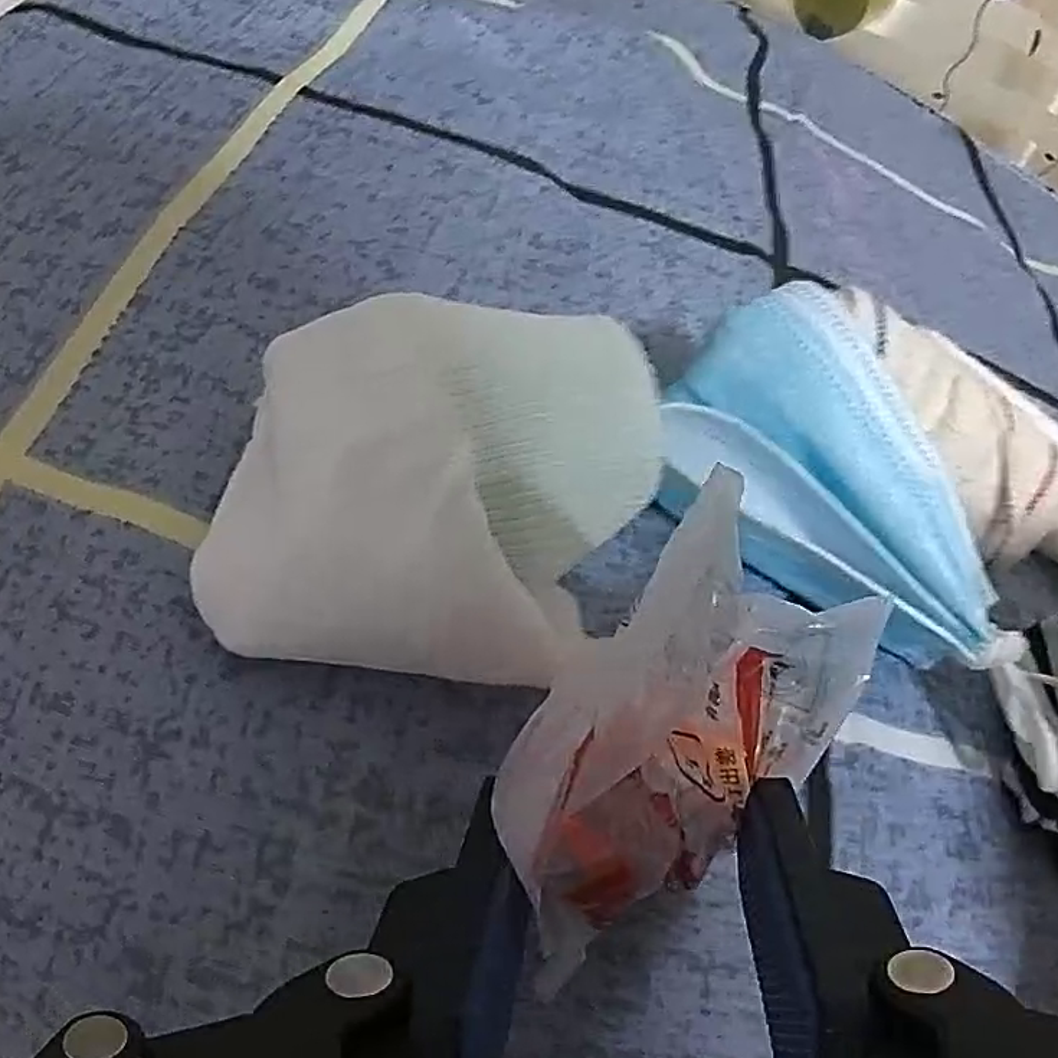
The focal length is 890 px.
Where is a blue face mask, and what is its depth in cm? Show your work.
Position in the image: (852, 507)
Edge pixels: (694, 363), (982, 568)
Size in the image = sqrt((982 - 694)^2 + (568 - 363)^2) = 354 px
Actual size ≈ 7.4 cm
Distance from the camera = focal length * actual size / size in the image = 890 * 7.4 / 354 = 18.6 cm
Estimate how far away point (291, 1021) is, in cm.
7.0
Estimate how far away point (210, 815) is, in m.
0.12
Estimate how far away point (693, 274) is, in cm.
24.8
